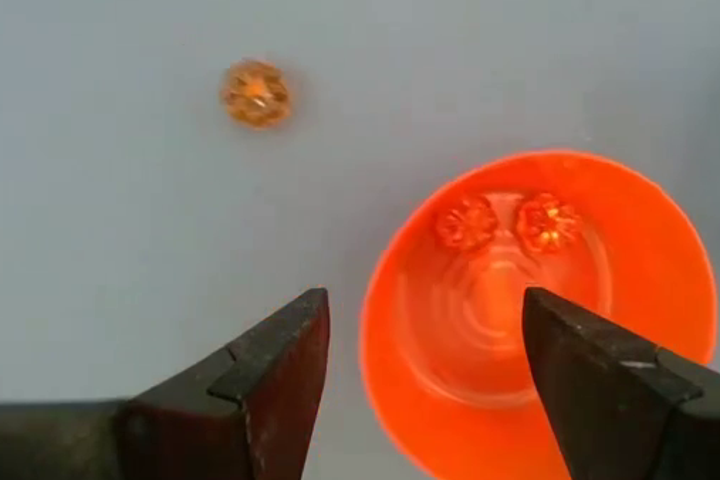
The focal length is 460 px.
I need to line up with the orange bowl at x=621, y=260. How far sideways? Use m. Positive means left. -0.082
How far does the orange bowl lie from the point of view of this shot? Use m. 0.179
